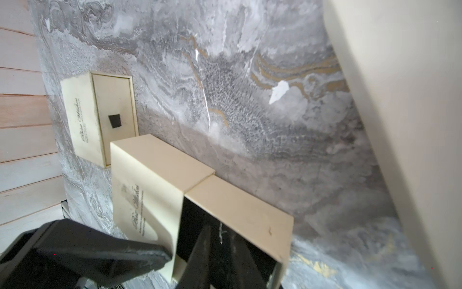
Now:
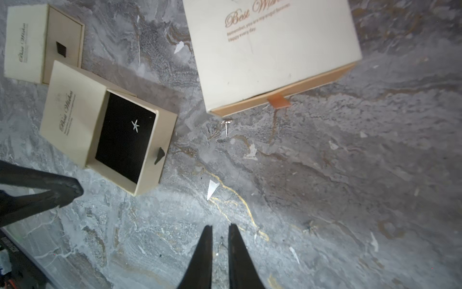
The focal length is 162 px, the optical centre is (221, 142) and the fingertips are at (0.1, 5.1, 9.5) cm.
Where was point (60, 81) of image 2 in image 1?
[122, 171]
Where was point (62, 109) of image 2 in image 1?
[131, 203]
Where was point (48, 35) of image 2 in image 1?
[99, 109]
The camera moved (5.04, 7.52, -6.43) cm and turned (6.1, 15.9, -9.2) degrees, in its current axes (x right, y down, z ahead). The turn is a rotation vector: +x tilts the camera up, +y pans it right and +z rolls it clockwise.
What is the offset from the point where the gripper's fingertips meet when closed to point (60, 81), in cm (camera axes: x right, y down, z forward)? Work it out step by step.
In image 1: (122, 171)
Lens distortion: small
Corrected for the turn = (122, 171) rotated by (-6.1, -15.9, 9.2) degrees = (35, 174)
Disparity in y = 174 − 81 = 93 px
Pixels from centre = 174 − 142 = 32 px
Depth = (focal length × move down − pixels from centre × move ahead) / disparity = (162 × 7.52 − 32 × (-6.43)) / 93 = (1218.24 − (-205.76)) / 93 = 1424 / 93 = 15.3 cm
Right of the camera ≈ -15.3 cm
Down from the camera ≈ -5.5 cm
Offset = (right, down, depth) − fingertips = (-15.3, -5.5, 15.3) − (0.1, 5.1, 9.5) = (-15.4, -10.6, 5.8) cm
If I closed now, would that point be between the fingertips? no
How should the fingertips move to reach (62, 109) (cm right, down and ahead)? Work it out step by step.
In image 1: (131, 203)
Lens distortion: small
Corrected for the turn = (131, 203) rotated by (-6.1, -15.9, 9.2) degrees = (38, 218)
Disparity in y = 218 − 109 = 109 px
Pixels from centre = 218 − 142 = 76 px
Depth = (focal length × move down − pixels from centre × move ahead) / disparity = (162 × 7.52 − 76 × (-6.43)) / 109 = (1218.24 − (-488.68)) / 109 = 1706.92 / 109 = 15.7 cm
Right of the camera ≈ -15.5 cm
Down from the camera ≈ -3.0 cm
Offset = (right, down, depth) − fingertips = (-15.5, -3.0, 15.7) − (0.1, 5.1, 9.5) = (-15.6, -8.1, 6.2) cm
If I closed now, would that point be between the fingertips? no
